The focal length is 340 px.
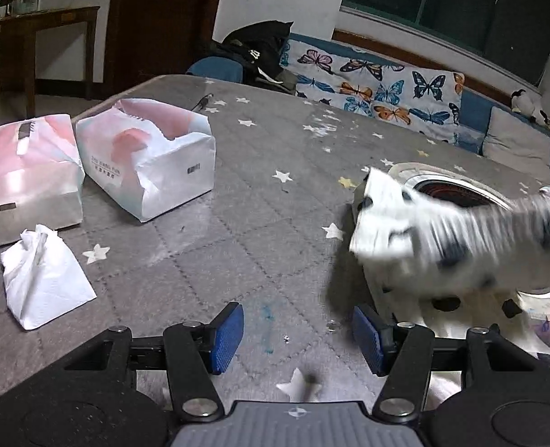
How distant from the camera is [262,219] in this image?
0.298 meters

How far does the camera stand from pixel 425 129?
1.855 meters

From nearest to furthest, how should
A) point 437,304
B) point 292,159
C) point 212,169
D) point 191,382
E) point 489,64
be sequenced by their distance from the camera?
point 191,382
point 437,304
point 212,169
point 292,159
point 489,64

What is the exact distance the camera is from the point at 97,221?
0.253 metres

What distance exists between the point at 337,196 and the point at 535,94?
3293 millimetres

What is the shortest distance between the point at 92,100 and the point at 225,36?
1.242m

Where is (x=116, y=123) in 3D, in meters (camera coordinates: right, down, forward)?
(-0.138, -0.086, 0.260)

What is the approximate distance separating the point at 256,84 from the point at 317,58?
517 mm

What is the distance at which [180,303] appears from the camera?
0.208 meters

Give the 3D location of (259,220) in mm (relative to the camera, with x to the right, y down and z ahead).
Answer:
(-13, -3, 295)

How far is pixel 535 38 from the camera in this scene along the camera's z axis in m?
2.092

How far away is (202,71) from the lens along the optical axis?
1358 mm

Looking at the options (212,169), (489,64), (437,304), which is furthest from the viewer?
(489,64)

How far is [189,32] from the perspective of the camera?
2122mm

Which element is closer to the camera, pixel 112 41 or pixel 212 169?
pixel 212 169

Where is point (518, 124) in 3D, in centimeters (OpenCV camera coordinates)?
(165.8, -69.6, 179.9)

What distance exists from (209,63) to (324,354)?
4.891 ft

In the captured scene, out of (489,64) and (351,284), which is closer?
(351,284)

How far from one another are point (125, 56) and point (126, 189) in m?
2.620

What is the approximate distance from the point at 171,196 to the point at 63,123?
138 mm

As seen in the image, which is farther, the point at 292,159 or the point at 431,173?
the point at 431,173

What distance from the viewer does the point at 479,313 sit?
22.1cm

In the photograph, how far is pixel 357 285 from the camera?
25.1 centimetres
